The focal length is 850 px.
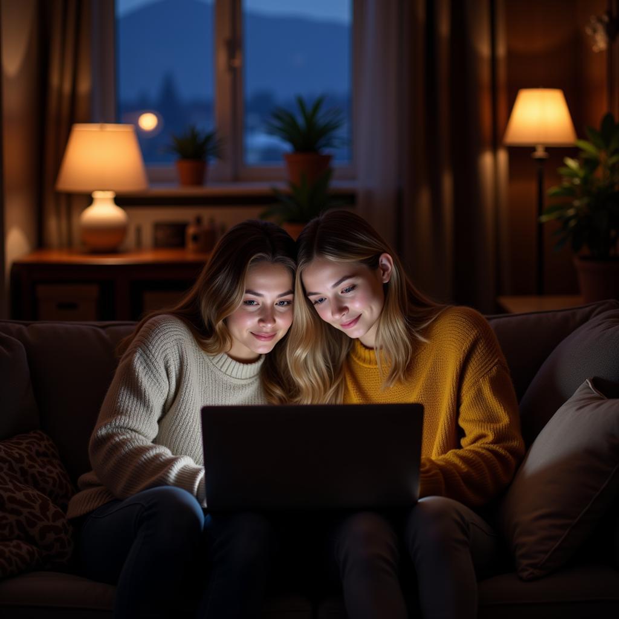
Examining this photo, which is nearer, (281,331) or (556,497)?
(556,497)

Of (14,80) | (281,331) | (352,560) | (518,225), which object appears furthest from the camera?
(518,225)

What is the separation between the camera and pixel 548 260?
4.45 m

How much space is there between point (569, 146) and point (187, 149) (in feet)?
6.31

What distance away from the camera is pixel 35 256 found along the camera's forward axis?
3.83 meters

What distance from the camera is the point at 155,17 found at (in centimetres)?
453

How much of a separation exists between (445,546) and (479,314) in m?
0.61

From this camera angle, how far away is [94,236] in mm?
3936

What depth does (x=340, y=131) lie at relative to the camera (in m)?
4.59

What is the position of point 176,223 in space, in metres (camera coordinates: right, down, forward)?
(-0.66, -0.43, 4.26)

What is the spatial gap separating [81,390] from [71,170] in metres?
2.04

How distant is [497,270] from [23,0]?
256 cm

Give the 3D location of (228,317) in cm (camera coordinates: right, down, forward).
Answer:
(-18, 2, 190)

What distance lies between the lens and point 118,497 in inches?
66.8

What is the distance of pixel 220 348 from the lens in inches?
74.8

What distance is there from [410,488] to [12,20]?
3000mm

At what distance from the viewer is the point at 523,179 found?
4.39m

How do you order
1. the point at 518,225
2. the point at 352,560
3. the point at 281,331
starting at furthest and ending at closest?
the point at 518,225, the point at 281,331, the point at 352,560

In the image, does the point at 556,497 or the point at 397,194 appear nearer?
the point at 556,497

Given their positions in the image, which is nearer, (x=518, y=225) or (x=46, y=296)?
(x=46, y=296)

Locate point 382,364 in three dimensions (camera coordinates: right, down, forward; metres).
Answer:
(0.17, 0.13, 1.94)

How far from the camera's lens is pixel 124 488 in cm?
166

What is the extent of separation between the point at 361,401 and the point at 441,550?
59 cm
